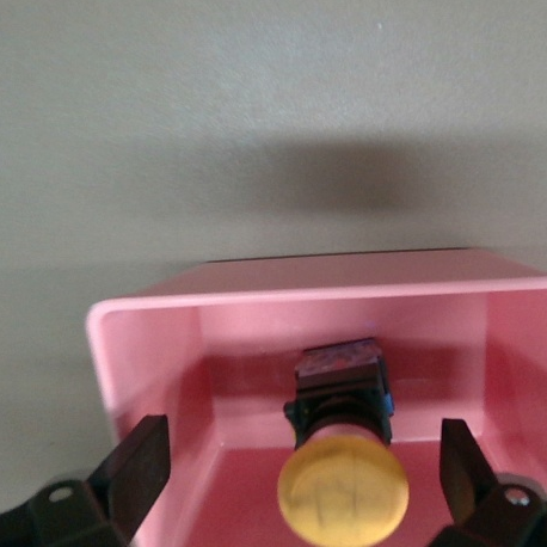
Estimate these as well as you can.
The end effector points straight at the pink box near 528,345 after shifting 8.1 centimeters to the right and 2.8 centimeters up.
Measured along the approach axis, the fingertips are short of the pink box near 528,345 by 0.9 centimeters.
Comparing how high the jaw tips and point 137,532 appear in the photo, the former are higher.
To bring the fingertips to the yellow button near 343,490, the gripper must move 1.2 centimeters to the right, 0.2 centimeters down and 3.2 centimeters back.
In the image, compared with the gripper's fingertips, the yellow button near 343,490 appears lower.
